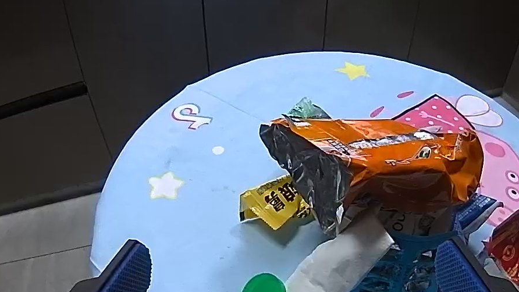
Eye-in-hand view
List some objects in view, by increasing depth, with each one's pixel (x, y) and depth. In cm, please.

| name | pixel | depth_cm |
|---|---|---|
| orange snack bag | [334, 164] | 18.2 |
| yellow wrapper | [276, 202] | 30.9 |

